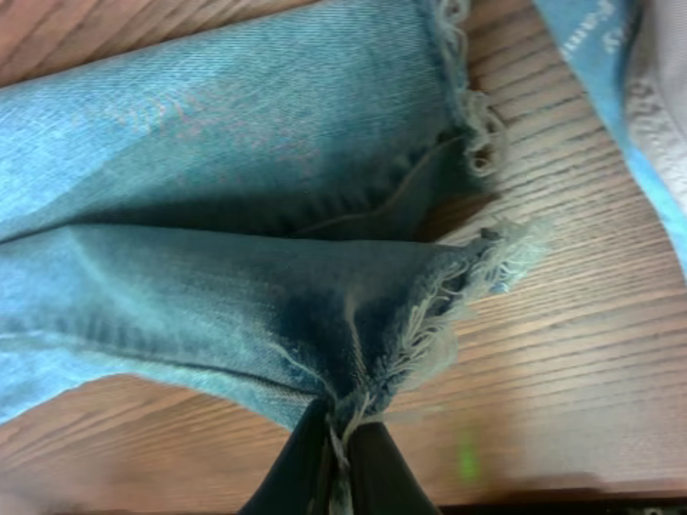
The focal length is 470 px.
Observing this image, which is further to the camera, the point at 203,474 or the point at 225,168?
the point at 203,474

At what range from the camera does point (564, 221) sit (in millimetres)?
174

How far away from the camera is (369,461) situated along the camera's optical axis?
0.217 feet

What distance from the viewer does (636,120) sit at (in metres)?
0.125

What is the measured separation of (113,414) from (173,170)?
268mm

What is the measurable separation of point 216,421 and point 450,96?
0.289 m

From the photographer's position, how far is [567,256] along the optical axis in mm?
185

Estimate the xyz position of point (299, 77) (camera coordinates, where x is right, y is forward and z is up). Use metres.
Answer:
(-0.014, 0.150, 0.058)

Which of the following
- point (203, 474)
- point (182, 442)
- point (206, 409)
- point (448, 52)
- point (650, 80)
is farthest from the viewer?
point (203, 474)

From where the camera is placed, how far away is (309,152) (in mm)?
168

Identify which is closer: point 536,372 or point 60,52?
point 60,52

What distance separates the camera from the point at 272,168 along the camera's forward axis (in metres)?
0.175

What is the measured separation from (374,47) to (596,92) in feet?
0.220

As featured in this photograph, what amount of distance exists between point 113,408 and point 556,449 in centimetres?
31.7

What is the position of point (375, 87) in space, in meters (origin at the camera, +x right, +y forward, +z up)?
(0.010, 0.149, 0.055)

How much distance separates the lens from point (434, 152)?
0.160m

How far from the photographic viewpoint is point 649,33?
0.367 ft

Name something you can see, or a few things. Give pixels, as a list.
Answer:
- frayed hem (460, 286)
